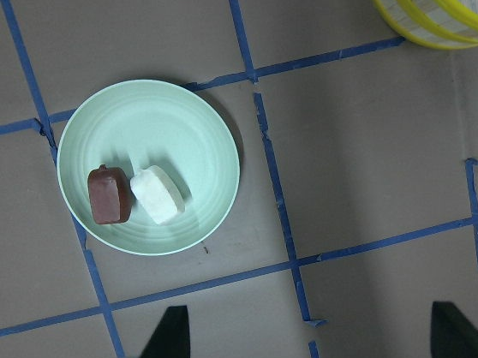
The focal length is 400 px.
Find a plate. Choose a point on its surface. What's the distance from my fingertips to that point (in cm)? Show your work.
Where the fingertips would meet: pixel (307, 315), depth ~ 16.0 cm
Plate: pixel (146, 120), depth ~ 45.4 cm
Ahead = object depth - fingertip depth = 45.4 - 16.0 = 29.4 cm
Right of the fingertips ~ -16.0 cm
Down from the fingertips ~ -11.8 cm
Distance = sqrt(ahead**2 + right**2 + down**2) = sqrt(29.4**2 + (-16.0)**2 + (-11.8)**2) = 35.5 cm
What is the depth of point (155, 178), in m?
0.428
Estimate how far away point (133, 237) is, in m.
0.467
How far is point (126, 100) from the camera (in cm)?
44.2
